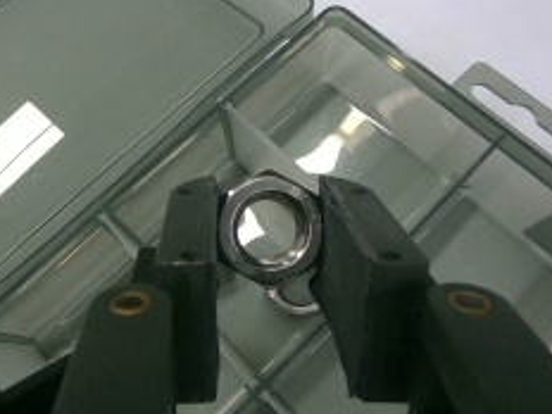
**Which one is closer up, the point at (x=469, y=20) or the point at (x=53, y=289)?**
point at (x=53, y=289)

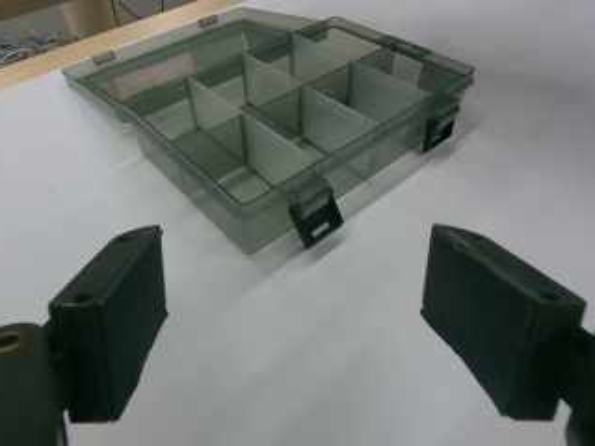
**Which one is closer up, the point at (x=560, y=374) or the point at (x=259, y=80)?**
point at (x=560, y=374)

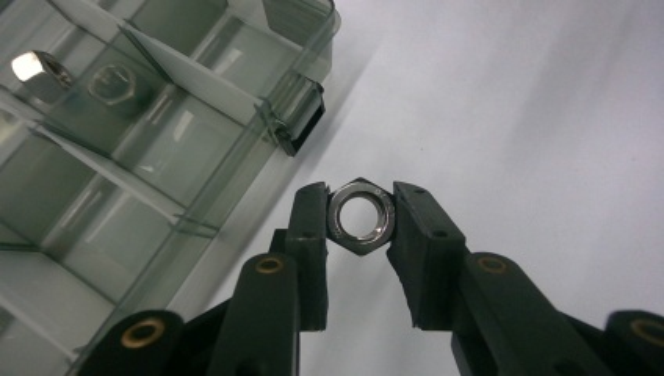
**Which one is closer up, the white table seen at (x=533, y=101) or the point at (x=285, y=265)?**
point at (x=285, y=265)

